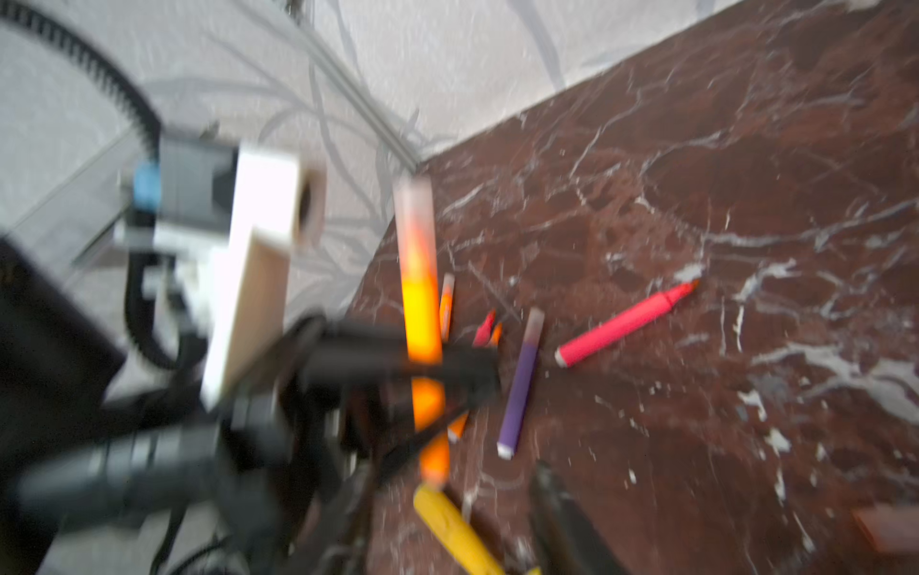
<question>Suppose the image is mirrored so that its top and bottom trade places. Is the red-pink pen at (621, 324) then on the left or right side?</question>
<answer>right</answer>
<question>To hide the red-pink pen at (621, 324), which half of the photo should you cover, the right or left?</question>
<answer>right</answer>
